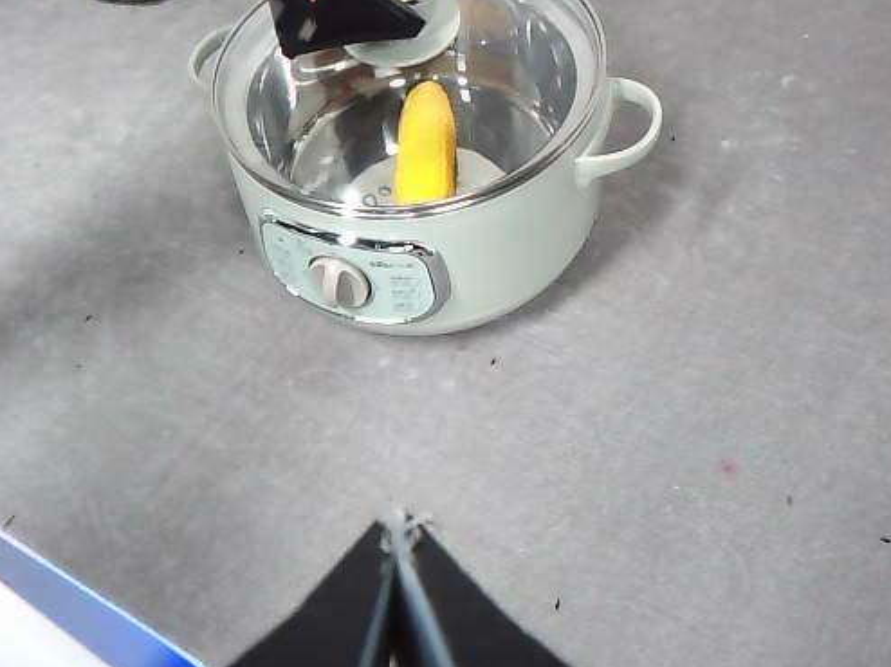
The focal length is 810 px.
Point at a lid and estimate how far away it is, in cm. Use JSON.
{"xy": [520, 53], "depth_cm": 53.8}
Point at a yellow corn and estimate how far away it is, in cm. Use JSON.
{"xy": [428, 137], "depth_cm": 54.9}
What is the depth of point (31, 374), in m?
0.58
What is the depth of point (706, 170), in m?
0.60
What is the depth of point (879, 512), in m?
0.46
